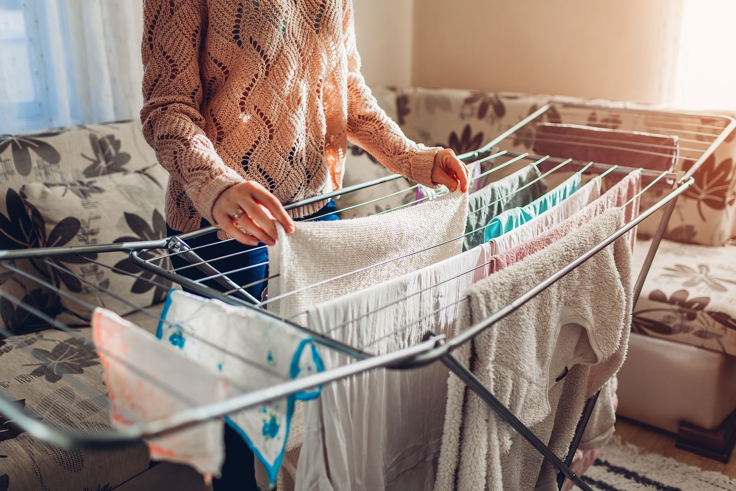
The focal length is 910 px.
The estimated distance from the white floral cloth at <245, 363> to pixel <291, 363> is 0.3 feet.
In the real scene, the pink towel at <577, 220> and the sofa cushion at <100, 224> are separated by 4.7 feet, point to point.
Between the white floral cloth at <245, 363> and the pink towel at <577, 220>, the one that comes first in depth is the white floral cloth.
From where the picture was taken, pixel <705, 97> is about 10.9 feet away.
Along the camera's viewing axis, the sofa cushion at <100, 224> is 8.9 feet out.
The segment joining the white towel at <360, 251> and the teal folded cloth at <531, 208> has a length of 1.8 feet.
